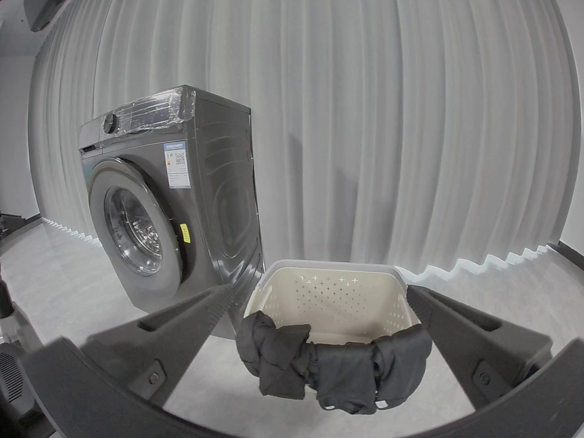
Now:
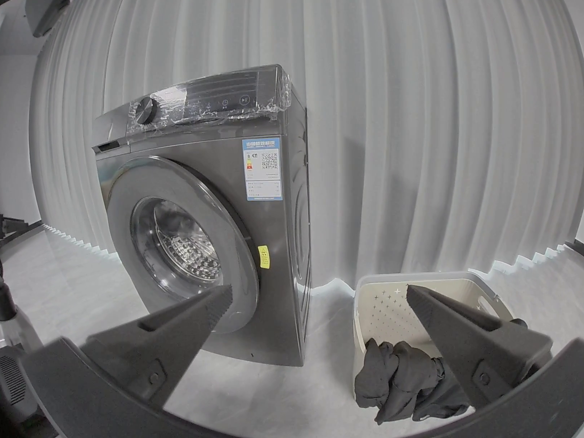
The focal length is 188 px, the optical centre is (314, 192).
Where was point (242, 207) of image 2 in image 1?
[167, 194]
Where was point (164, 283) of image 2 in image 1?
[126, 253]
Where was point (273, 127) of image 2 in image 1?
[181, 134]
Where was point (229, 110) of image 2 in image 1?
[155, 122]
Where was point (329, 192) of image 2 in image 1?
[276, 184]
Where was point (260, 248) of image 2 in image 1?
[182, 226]
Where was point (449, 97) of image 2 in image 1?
[395, 89]
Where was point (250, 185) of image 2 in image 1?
[170, 177]
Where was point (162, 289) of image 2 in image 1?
[124, 258]
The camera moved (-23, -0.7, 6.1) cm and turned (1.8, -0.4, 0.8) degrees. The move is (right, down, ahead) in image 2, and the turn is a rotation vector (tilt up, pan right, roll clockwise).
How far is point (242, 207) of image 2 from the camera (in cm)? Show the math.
Same point in image 1: (167, 194)
Lens distortion: too large to triangulate
Depth ≈ 34.3 cm
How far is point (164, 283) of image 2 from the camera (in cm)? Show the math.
Same point in image 1: (126, 253)
Lens distortion: too large to triangulate
Depth ≈ 42.9 cm
